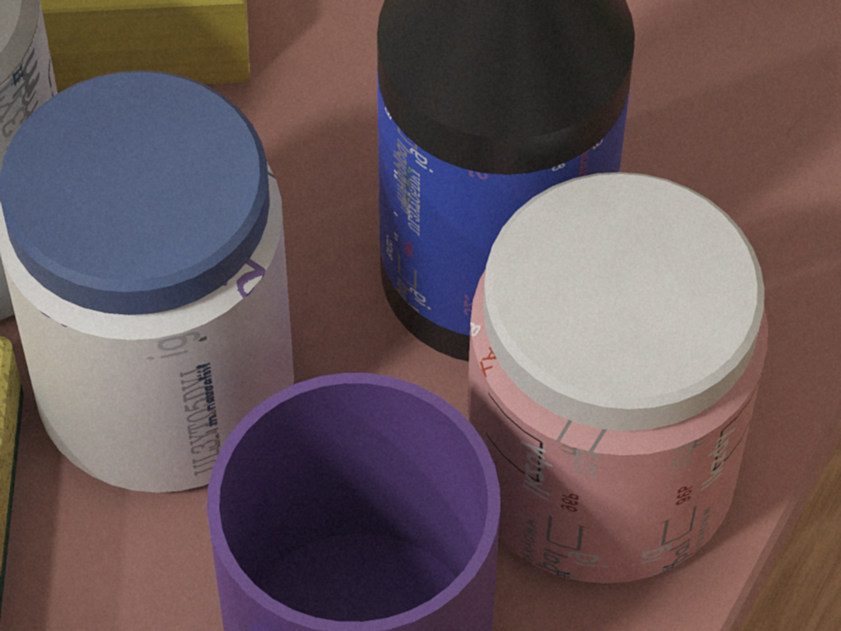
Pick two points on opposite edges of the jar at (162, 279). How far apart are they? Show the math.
True size ~ 7.2 cm
Edge pixels: (10, 291), (285, 271)
Size in pixels = sqrt((285 - 10)**2 + (291 - 271)**2) = 276 px
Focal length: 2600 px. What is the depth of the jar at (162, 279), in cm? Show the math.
Depth = focal length * true size / size in pixels = 2600 * 7.2 / 276 = 67.8 cm
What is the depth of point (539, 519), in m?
0.69
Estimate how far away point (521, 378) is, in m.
0.65
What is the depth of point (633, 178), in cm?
67.0
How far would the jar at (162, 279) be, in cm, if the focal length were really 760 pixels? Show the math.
Depth = focal length * true size / size in pixels = 760 * 7.2 / 276 = 19.8 cm
